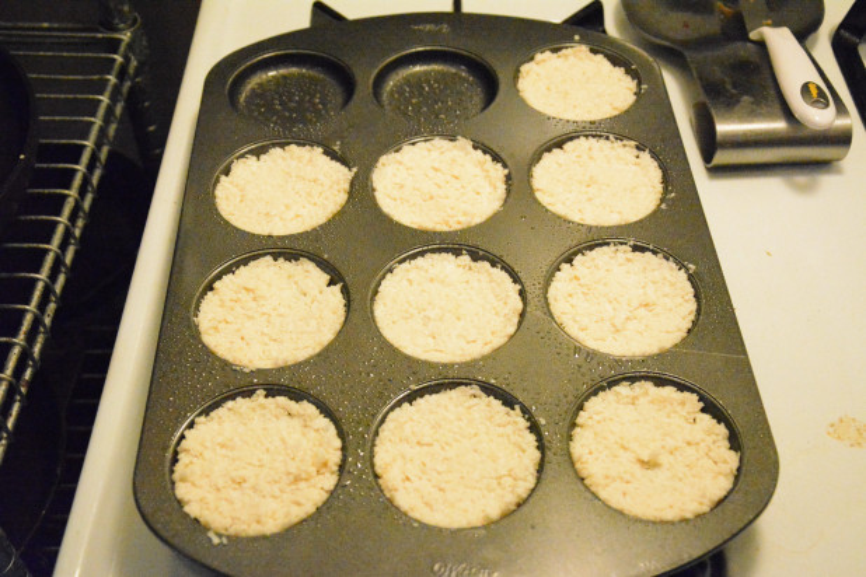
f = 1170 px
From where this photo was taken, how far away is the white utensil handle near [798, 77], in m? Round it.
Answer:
0.74 m
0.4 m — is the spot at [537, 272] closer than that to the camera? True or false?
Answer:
false
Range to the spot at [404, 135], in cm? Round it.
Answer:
74 cm
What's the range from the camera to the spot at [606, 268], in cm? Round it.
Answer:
68 cm
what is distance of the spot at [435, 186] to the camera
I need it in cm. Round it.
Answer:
73 cm
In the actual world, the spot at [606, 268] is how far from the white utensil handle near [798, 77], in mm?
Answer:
191 mm
